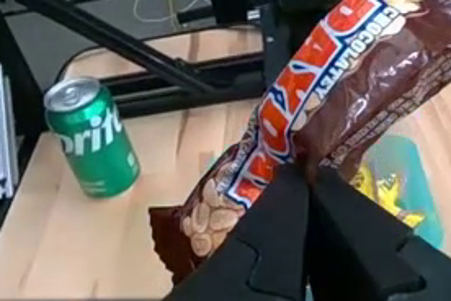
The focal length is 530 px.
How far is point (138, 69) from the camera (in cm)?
74.4
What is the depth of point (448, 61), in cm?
11.3
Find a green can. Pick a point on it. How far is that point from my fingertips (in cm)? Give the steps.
Where the fingertips would meet: pixel (311, 188), depth ≈ 10.9 cm
Green can: pixel (84, 123), depth ≈ 49.9 cm
Forward = object depth − fingertip depth = 49.9 − 10.9 = 39.0 cm
Right of the fingertips ≈ -17.6 cm
Down from the fingertips ≈ 0.6 cm
Straight-line distance = √(forward² + right² + down²) = √(39.0² + (-17.6)² + 0.6²) = 42.8 cm
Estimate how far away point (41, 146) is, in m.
0.655
